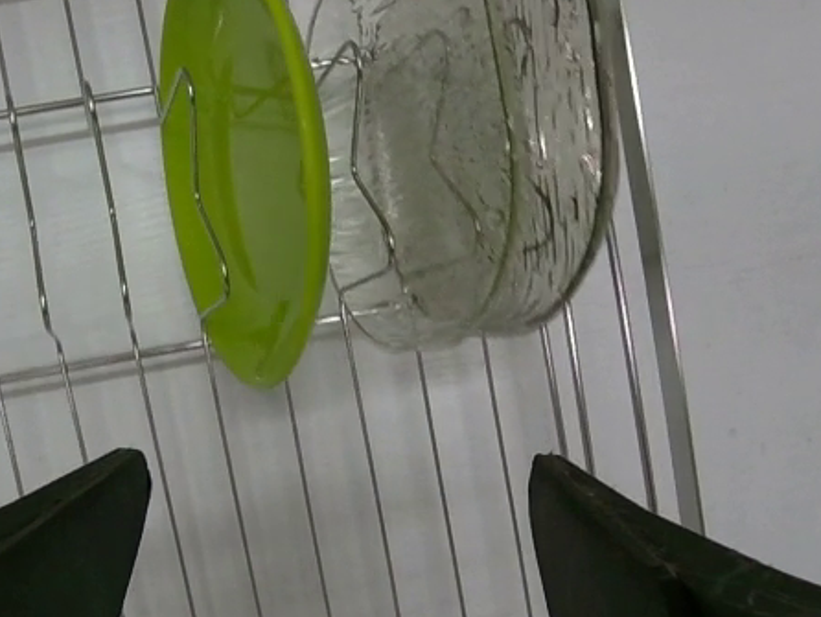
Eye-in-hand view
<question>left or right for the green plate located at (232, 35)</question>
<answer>Left</answer>
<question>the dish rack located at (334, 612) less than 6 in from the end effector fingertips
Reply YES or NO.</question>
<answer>NO</answer>
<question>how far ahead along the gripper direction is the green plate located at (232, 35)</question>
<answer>14.1 cm</answer>
